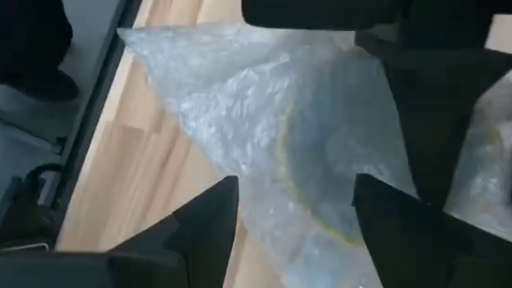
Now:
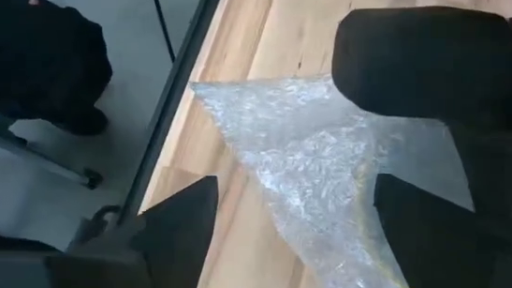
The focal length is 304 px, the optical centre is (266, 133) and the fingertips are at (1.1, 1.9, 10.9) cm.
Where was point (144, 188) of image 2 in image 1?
[87, 143]
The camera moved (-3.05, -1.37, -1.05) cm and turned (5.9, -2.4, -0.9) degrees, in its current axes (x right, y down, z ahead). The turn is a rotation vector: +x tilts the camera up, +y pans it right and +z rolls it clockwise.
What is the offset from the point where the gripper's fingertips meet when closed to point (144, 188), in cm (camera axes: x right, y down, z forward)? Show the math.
Same point in image 1: (87, 143)
Lens distortion: small
Corrected for the turn = (87, 143) rotated by (-5.9, 2.4, 0.9) degrees = (102, 171)
Shift in x = 102 - 144 = -42 px
Pixels from centre = 102 - 266 = -164 px
Depth = (focal length * move right - pixels from centre * move ahead) / shift = (304 * (-3.05) - (-164) * (-1.05)) / (-42) = (-927.2 - 172.2) / (-42) = -1099.4 / (-42) = 26.2 cm
Right of the camera = (x - centre x) * depth / focal length = (144 - 266) * 26.2 / 304 = -10.5 cm
Down from the camera = (y - centre y) * depth / focal length = (188 - 133) * 26.2 / 304 = 4.7 cm
Offset = (right, down, depth) - fingertips = (-10.5, 4.7, 26.2) - (1.1, 1.9, 10.9) = (-11.6, 2.8, 15.3) cm
Would the fingertips close on that exact spot? no
